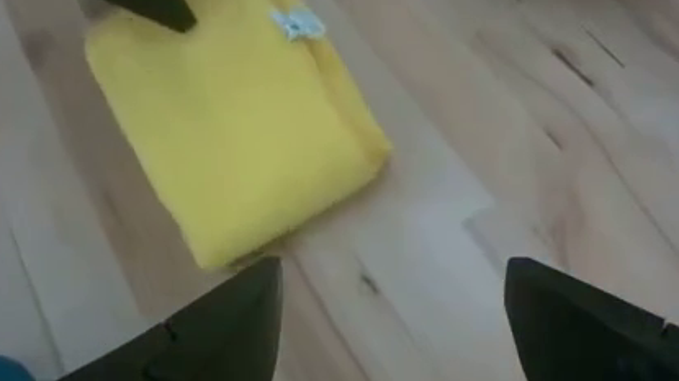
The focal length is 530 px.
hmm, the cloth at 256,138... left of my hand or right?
Left
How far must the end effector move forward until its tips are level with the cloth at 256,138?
About 15cm
